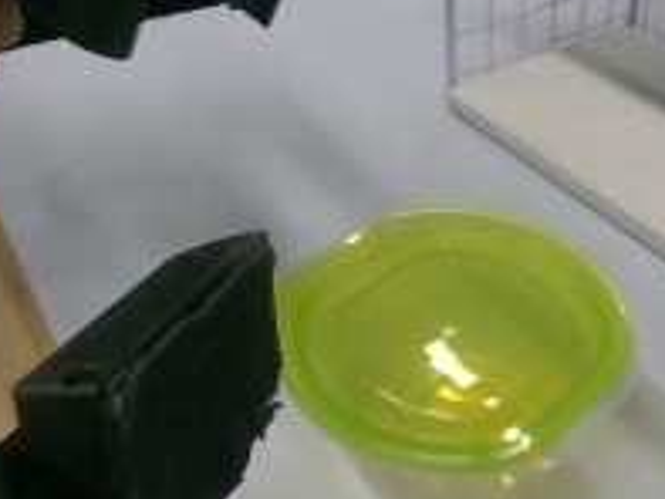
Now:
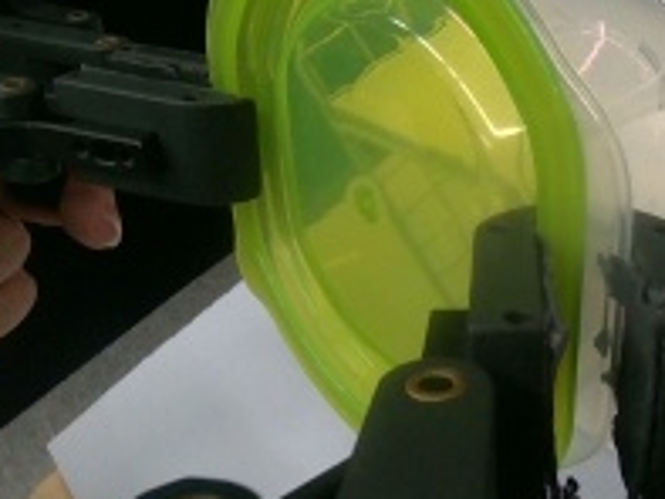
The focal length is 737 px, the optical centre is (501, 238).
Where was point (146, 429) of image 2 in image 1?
[62, 85]
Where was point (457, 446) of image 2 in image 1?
on the gripper
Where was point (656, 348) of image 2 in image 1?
on the gripper
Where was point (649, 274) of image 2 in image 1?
on the gripper
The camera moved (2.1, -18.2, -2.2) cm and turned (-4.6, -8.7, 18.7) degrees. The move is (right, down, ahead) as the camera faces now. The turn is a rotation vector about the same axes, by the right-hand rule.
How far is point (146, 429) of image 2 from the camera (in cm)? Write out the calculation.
Same point in image 1: (62, 85)
Lens distortion: small
Without the rotation = (62, 85) rotated by (4.6, 8.7, -18.7) degrees = (164, 161)
Parallax in y = 161 - 429 = -268 px
Pixels from centre = 161 - 238 = -77 px
Depth = (focal length × move down - pixels from centre × move ahead) / parallax = (737 × (-18.2) - (-77) × (-2.2)) / (-268) = (-13413.4 - 169.4) / (-268) = -13582.8 / (-268) = 50.7 cm
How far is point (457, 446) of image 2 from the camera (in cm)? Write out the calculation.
Same point in image 1: it moves with the camera, so can't triangulate
Estimated depth ≈ 6.1 cm
